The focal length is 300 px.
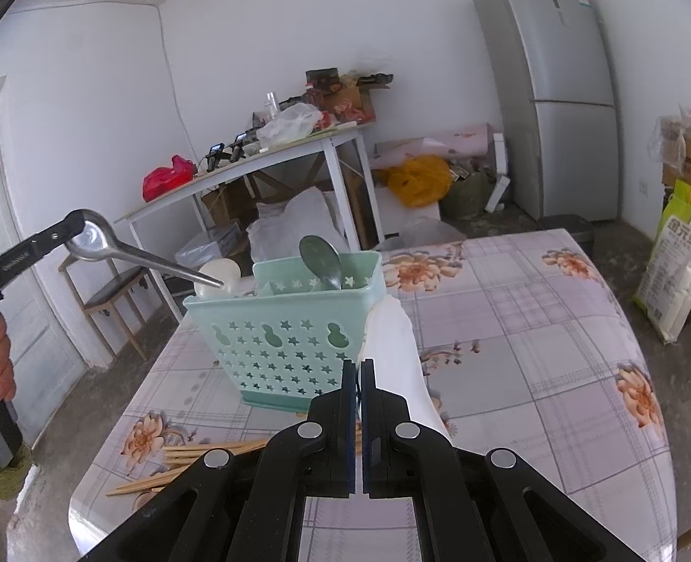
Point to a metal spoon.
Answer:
[146,258]

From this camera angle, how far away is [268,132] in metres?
0.965

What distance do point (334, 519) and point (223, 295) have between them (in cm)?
24.2

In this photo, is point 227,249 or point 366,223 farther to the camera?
point 366,223

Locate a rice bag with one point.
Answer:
[679, 263]

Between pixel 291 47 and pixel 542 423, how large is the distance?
238.8 centimetres

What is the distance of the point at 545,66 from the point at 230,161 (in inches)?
65.33

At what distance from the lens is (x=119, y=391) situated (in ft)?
3.739

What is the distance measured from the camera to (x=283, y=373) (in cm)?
26.3

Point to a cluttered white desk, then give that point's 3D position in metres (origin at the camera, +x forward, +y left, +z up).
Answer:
(254, 165), at (0.953, 0.312, 0.393)

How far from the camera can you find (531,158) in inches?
53.63

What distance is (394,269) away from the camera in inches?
19.19

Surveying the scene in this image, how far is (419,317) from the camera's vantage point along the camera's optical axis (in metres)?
0.374

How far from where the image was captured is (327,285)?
9.94 inches

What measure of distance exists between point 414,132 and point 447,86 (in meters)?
0.409

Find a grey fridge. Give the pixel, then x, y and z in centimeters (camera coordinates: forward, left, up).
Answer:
(561, 95), at (103.3, -107.0, 97.0)

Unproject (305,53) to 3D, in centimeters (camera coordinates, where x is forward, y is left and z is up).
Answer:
(168.1, 30.2, 160.0)

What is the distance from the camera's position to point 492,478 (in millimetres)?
53

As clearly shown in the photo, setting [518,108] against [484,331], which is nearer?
[484,331]

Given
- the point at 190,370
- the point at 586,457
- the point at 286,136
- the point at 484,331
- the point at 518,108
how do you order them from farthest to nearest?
the point at 518,108
the point at 286,136
the point at 190,370
the point at 484,331
the point at 586,457

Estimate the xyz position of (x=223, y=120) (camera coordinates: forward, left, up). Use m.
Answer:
(2.045, 0.980, 1.279)

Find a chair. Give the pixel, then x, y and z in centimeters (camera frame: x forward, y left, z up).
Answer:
[111,293], at (121.4, 119.9, -4.4)

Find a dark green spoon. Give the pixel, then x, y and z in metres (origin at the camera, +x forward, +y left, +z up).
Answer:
(322,260), at (0.246, 0.019, 0.016)
